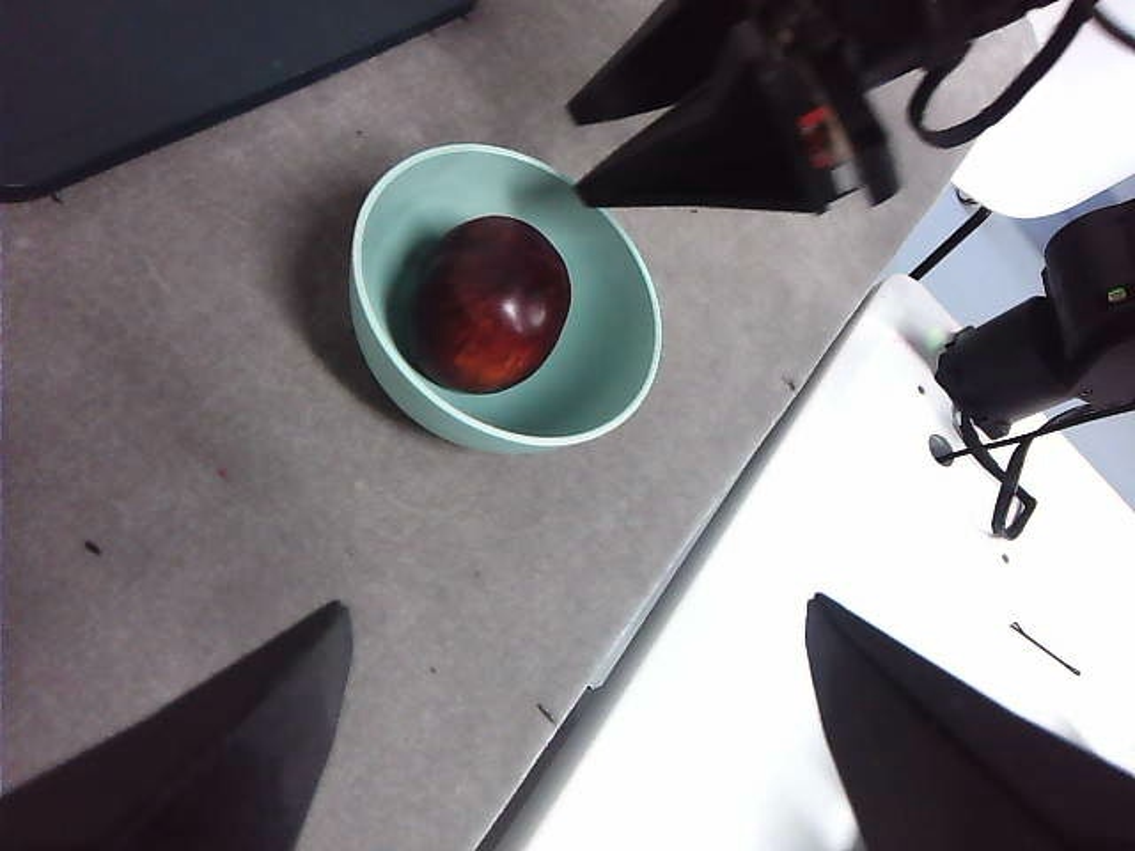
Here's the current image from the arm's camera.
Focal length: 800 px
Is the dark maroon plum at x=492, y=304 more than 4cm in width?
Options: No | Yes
Yes
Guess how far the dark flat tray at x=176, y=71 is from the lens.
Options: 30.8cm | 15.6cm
30.8cm
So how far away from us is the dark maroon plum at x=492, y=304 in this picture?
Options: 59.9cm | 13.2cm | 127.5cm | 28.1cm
28.1cm
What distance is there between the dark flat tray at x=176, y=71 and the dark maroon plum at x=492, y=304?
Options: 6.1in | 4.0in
6.1in
